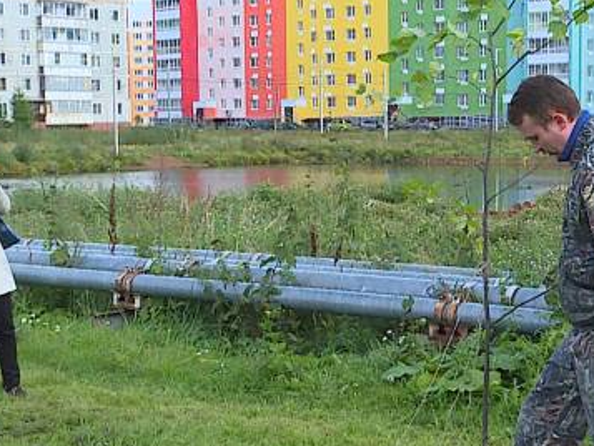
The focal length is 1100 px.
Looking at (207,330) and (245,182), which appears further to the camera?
(245,182)

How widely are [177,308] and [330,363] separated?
6.93 feet

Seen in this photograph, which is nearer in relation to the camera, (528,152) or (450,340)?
(528,152)

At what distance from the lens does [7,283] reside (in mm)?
7426

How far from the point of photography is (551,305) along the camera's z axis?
679 cm

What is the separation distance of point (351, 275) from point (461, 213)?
3.64 meters

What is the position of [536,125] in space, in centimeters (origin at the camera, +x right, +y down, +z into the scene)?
(84, -34, 384)

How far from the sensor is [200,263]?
30.2 ft

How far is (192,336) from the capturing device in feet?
28.8

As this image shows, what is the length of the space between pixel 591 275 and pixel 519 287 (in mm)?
3579

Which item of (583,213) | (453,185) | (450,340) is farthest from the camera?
(450,340)

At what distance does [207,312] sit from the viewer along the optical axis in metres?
9.02

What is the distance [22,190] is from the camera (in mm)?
18673

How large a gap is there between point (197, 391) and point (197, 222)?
18.8 feet

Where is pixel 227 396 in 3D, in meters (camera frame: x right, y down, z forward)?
(-0.46, 1.15, 7.31)

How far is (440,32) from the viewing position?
4.05 meters

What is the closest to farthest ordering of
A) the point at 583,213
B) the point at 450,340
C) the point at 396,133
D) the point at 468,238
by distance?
the point at 583,213 < the point at 468,238 < the point at 450,340 < the point at 396,133

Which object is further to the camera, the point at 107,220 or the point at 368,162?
the point at 368,162

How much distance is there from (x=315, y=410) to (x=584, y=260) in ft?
10.6

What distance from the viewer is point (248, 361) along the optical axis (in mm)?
7833

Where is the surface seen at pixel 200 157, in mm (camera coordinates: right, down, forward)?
(-4777, -3255, 55656)

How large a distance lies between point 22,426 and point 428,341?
2683mm

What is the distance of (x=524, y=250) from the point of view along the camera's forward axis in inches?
382
